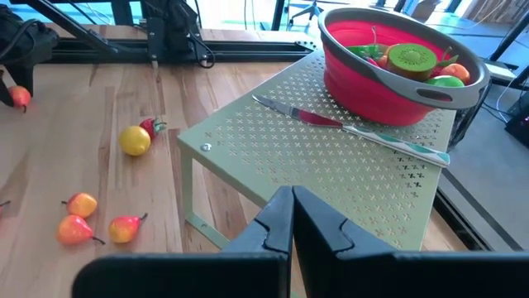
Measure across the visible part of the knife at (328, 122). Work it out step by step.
Actual size ≈ 22.7 cm
Endpoints: (253, 98), (449, 161)
Size in the image = √((449 − 253)² + (161 − 98)²) = 206 px
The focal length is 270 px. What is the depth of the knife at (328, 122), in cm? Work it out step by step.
Depth = focal length × actual size / size in the image = 270 × 22.7 / 206 = 29.8 cm
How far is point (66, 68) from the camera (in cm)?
52.9
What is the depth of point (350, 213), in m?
0.229
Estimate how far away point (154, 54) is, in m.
0.580
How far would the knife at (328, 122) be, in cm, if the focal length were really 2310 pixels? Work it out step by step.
Depth = focal length × actual size / size in the image = 2310 × 22.7 / 206 = 254.5 cm
